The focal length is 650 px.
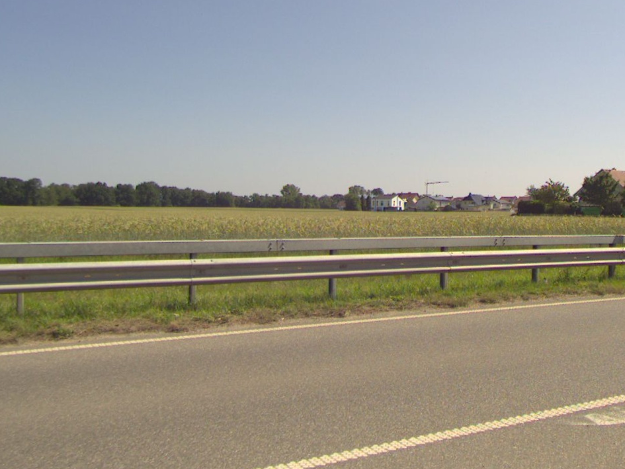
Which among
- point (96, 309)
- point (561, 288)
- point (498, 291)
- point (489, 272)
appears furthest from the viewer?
point (489, 272)

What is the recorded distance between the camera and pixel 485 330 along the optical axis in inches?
286

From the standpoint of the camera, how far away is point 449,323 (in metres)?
7.73

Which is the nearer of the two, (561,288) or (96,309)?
(96,309)

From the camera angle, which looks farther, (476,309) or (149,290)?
(149,290)

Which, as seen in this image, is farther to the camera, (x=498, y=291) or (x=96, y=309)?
(x=498, y=291)

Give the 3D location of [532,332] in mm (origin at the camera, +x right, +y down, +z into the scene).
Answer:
(2434, 1038, 7147)

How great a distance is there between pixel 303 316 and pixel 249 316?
0.69m

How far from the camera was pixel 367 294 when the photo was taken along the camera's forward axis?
9.18 m

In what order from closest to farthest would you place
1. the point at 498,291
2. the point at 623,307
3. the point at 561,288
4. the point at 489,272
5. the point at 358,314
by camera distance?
the point at 358,314 → the point at 623,307 → the point at 498,291 → the point at 561,288 → the point at 489,272

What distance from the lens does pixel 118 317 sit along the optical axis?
288 inches

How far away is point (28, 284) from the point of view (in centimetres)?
723

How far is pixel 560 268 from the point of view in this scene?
38.7 feet

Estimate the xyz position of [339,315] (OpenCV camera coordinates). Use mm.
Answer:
(347, 963, 8144)

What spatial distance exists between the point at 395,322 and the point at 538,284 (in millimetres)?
3776

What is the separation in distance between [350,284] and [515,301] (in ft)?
8.55

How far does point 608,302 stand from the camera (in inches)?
368

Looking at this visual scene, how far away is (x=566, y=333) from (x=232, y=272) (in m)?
4.04

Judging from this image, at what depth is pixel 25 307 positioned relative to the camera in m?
7.92

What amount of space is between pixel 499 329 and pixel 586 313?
184 cm

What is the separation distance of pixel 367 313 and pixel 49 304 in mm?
4004

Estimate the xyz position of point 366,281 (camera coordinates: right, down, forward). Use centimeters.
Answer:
(97, 79, 1151)

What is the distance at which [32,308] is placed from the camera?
759cm
